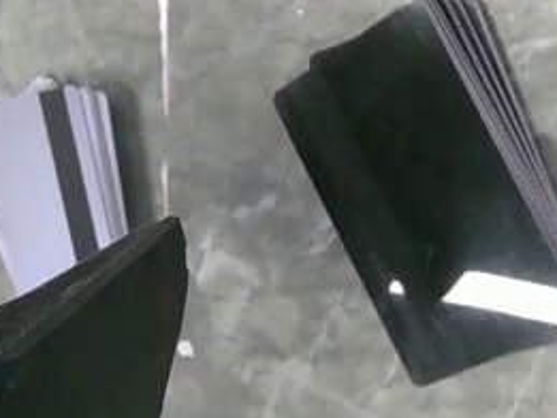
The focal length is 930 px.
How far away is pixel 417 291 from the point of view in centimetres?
23.4

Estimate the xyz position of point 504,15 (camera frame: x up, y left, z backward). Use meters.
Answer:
(0.046, -0.054, -0.213)

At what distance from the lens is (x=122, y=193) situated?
11.88 inches

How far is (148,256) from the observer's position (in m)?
0.134

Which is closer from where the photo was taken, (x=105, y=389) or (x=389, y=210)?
(x=105, y=389)

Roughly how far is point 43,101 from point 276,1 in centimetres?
9.4

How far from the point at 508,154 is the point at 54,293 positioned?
12.4 centimetres

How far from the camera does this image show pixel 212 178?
28.7cm

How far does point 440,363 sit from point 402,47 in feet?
0.263

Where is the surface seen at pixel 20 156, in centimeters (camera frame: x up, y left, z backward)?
(1.8, 8.5, -32.4)

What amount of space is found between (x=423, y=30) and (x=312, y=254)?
0.266ft

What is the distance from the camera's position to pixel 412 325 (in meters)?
0.237

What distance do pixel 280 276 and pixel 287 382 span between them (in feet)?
0.111

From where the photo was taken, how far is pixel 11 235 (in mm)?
337

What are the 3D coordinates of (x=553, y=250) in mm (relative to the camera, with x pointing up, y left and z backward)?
(-10, -63, -208)

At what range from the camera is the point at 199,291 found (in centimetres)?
30.2

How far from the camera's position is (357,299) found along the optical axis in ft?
0.861

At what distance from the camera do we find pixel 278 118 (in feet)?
0.869

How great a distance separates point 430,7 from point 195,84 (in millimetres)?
92

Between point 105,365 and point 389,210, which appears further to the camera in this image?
point 389,210
